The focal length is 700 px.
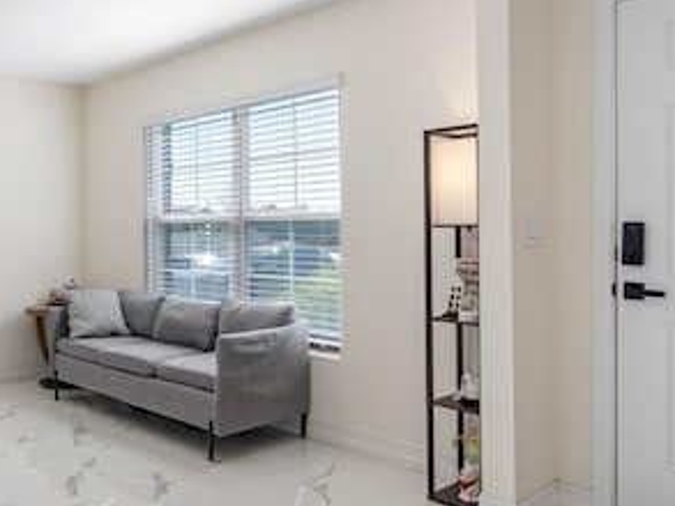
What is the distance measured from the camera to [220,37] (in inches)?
181

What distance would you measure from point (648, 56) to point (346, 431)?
7.72ft

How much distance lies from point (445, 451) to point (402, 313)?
71 centimetres

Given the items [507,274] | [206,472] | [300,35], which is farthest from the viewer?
[300,35]

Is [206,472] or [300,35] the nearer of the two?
[206,472]

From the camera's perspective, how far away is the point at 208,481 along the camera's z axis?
3418mm

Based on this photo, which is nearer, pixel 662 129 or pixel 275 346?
pixel 662 129

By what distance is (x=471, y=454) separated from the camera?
11.2 feet

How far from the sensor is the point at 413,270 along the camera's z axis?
380 centimetres

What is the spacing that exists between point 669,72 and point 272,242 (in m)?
2.41

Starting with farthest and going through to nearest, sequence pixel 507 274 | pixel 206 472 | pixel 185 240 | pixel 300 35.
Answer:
pixel 185 240
pixel 300 35
pixel 206 472
pixel 507 274

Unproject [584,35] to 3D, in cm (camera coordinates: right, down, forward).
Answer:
(98, -90, 314)

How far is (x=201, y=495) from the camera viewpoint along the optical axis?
3236mm

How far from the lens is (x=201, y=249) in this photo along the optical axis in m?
5.06

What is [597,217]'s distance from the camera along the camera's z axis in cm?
312

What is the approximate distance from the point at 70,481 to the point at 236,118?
2.59 metres

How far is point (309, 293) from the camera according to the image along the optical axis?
438cm

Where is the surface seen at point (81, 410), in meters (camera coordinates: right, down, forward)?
(-1.76, 1.10, 4.59)

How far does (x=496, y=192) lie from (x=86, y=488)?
2.29 meters

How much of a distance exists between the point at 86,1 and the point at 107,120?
208 cm

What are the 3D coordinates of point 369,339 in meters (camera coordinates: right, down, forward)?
(0.15, 0.47, 3.99)

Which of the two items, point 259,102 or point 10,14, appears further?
point 259,102

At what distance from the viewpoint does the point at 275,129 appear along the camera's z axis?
4.54 metres
